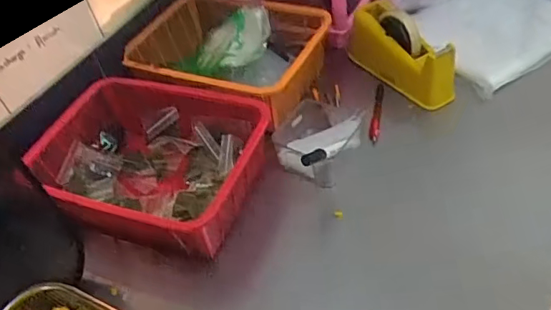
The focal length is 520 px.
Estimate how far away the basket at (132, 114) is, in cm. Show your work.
Endpoints: (30, 148), (248, 193)
Actual size ~ 31.2 cm
Apparent size = sqrt((248 - 30)**2 + (193 - 148)**2) = 223 px
Depth = focal length * actual size / apparent size = 520 * 31.2 / 223 = 72.8 cm
